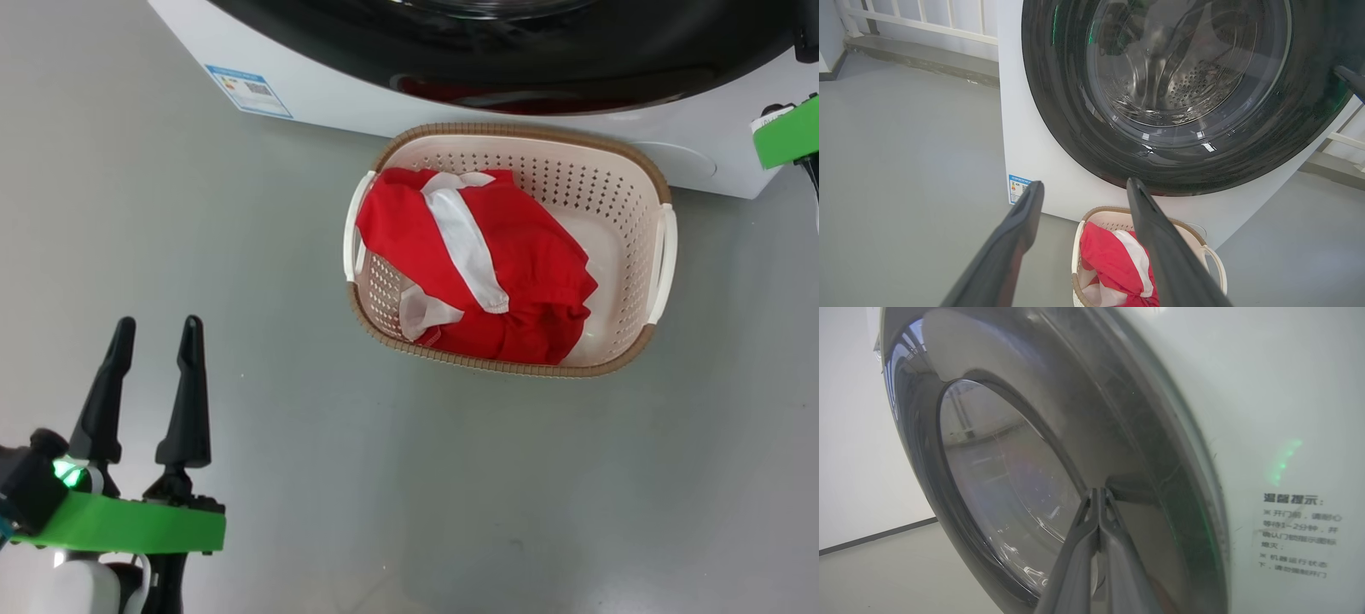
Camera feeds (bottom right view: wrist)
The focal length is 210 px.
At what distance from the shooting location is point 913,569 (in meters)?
0.883

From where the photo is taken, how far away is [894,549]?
1.049 metres

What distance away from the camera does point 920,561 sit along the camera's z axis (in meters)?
0.929

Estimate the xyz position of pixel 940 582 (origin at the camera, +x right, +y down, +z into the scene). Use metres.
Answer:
(-0.607, 0.495, 0.803)

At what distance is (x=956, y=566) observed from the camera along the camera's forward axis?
0.854 m

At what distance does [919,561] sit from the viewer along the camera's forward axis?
930 millimetres

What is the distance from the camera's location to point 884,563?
37.73 inches

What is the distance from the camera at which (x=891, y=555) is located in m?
1.009

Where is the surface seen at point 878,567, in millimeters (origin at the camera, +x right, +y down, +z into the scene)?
(-1048, 528, 955)

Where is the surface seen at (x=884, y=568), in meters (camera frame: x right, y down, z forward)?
(-0.991, 0.519, 0.936)

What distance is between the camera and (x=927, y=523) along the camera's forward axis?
48.75 inches

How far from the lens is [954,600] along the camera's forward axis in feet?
2.294
